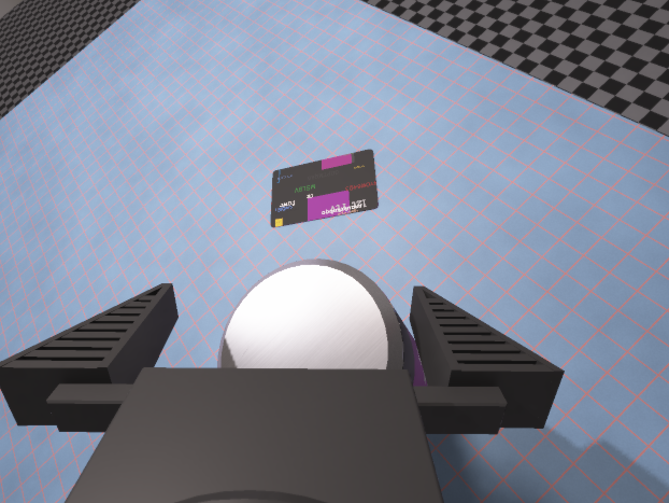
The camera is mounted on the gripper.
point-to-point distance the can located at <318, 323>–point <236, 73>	35 centimeters
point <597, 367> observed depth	20 centimeters
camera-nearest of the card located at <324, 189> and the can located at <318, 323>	The can
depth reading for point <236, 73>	39 centimeters
